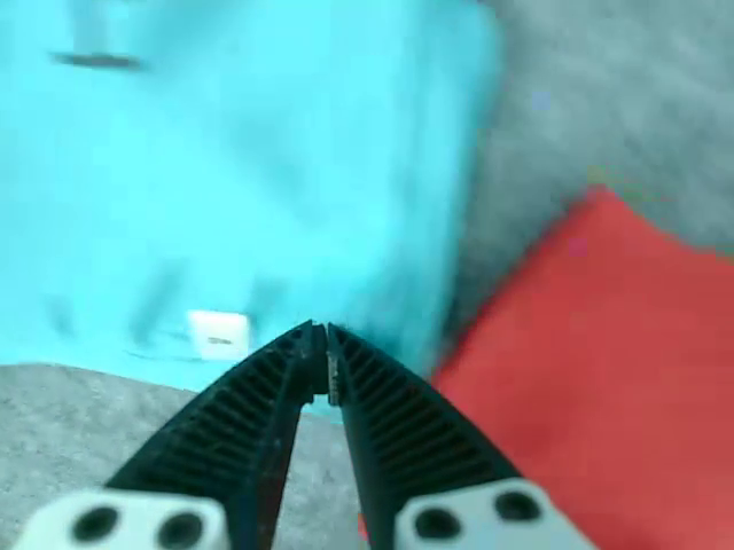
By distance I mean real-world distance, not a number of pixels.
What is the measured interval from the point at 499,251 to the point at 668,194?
1.93 inches

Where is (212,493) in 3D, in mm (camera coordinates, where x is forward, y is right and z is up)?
(81, -23, -35)

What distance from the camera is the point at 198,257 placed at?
161 millimetres

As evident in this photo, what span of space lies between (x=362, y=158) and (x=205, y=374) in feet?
0.330

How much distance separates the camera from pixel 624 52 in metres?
0.132

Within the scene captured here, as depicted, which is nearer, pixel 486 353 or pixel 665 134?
pixel 665 134

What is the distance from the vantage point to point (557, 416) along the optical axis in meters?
0.170

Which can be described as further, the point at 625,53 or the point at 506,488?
the point at 625,53

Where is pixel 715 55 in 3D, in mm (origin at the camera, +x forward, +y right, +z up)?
(131, 89, 54)

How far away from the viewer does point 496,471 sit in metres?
0.086

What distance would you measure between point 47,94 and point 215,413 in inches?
4.20

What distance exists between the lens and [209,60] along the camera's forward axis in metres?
0.134

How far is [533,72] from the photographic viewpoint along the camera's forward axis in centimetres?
13.5

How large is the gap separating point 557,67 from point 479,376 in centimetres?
9.3

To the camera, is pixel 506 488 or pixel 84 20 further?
pixel 84 20

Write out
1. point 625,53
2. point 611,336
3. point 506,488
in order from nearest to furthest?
1. point 506,488
2. point 625,53
3. point 611,336

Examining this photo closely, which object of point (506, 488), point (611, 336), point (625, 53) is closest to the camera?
point (506, 488)

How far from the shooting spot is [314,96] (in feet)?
0.441

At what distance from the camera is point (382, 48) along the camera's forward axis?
128 mm

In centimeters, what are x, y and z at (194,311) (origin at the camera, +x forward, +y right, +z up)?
(17.3, -5.5, -1.4)

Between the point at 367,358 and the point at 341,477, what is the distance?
0.117m

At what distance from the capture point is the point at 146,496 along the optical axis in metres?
0.076

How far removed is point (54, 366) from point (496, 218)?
6.73 inches
